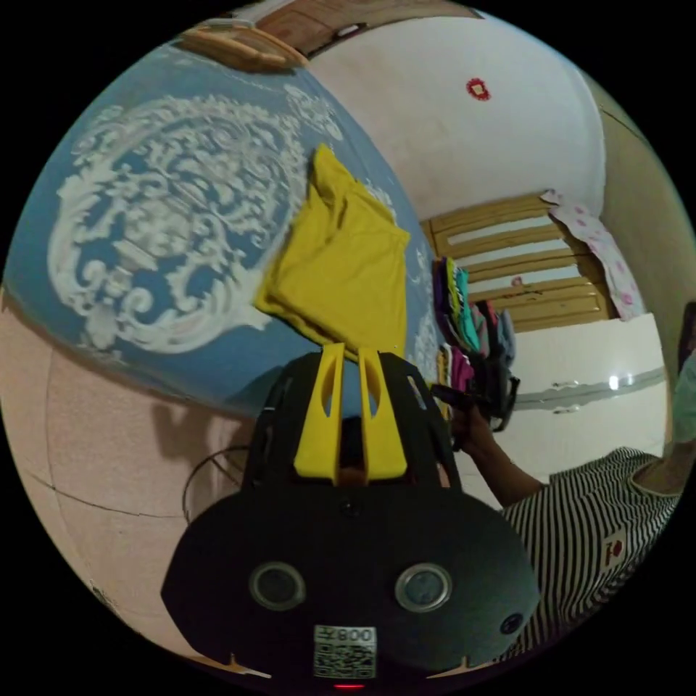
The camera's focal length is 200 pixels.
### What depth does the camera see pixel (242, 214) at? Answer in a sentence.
The distance between the lens and pixel (242, 214) is 10.0 in.

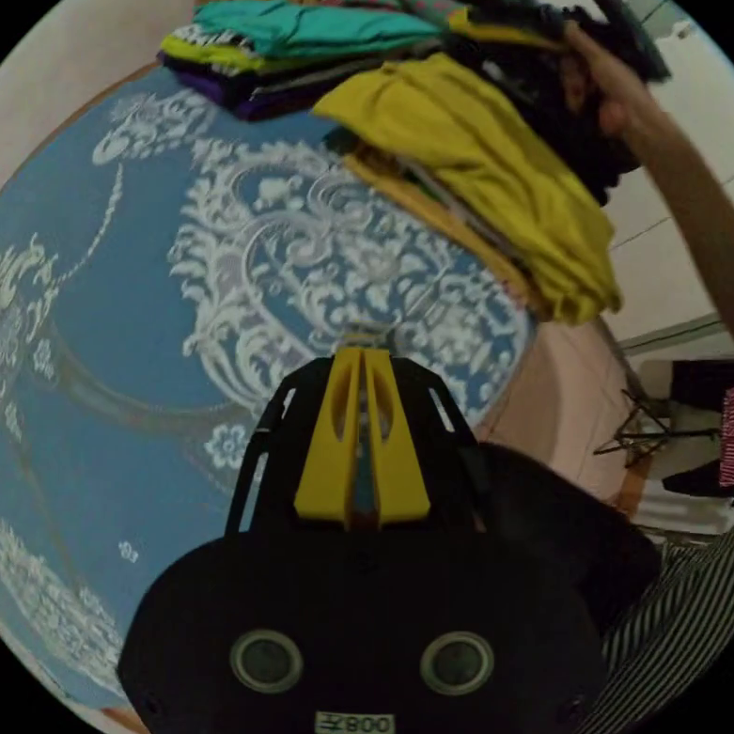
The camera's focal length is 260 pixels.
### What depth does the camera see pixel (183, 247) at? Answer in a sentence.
The distance between the lens and pixel (183, 247) is 12.0 in.

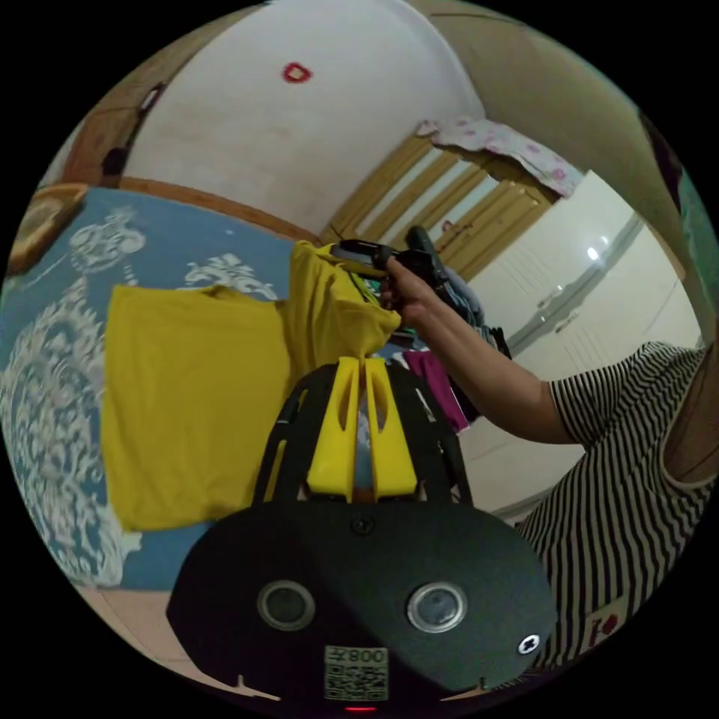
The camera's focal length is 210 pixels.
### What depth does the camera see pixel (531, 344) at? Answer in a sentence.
The distance between the lens and pixel (531, 344) is 64.1 in.

